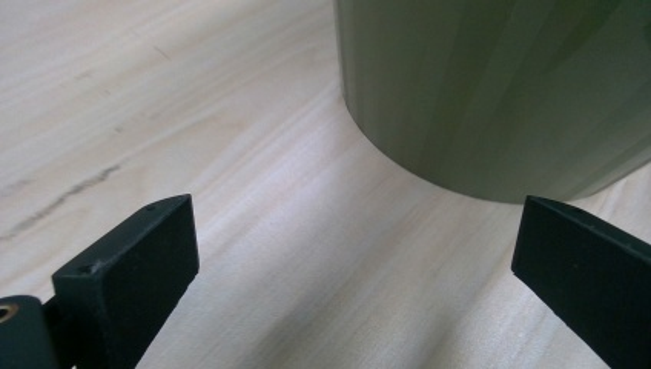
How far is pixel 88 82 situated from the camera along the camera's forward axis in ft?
0.648

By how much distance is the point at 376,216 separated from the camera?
14.4 cm

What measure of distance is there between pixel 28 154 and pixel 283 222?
0.139m

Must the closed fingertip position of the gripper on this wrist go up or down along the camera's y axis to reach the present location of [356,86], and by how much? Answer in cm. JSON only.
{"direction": "up", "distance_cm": 5.1}

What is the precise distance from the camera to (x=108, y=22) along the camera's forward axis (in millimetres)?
232

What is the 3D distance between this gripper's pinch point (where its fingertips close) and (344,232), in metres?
0.030

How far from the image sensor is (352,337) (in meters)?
0.119

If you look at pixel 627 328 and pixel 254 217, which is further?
pixel 254 217

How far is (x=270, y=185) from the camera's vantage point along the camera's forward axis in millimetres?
154

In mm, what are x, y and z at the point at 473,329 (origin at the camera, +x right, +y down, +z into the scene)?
(53, 52, 119)

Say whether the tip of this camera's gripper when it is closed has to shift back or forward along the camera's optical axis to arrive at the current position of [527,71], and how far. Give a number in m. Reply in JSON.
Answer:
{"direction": "back", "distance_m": 0.024}

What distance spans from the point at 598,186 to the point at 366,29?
11.3 centimetres

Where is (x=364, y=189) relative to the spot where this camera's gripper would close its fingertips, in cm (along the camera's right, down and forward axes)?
(0.8, -0.5, 3.8)

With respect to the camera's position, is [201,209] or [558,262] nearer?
[558,262]

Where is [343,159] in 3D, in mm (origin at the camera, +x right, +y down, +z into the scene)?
(8, -12, 161)

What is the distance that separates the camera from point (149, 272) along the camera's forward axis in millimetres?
66

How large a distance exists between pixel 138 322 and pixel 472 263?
116 millimetres

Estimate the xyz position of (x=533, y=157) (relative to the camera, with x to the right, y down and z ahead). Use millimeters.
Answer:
(72, -9, 115)

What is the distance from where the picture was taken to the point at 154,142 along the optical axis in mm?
170

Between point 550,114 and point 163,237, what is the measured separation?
0.110 meters

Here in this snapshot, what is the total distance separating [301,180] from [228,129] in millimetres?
51

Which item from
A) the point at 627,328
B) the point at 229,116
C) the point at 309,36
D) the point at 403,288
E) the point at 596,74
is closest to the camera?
the point at 627,328

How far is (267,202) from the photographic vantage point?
0.150 metres

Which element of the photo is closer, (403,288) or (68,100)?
(403,288)

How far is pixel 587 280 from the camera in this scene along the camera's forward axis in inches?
2.70

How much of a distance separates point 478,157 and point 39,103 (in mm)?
232

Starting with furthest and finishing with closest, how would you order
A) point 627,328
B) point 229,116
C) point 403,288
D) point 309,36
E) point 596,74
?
point 309,36 > point 229,116 > point 403,288 > point 596,74 > point 627,328
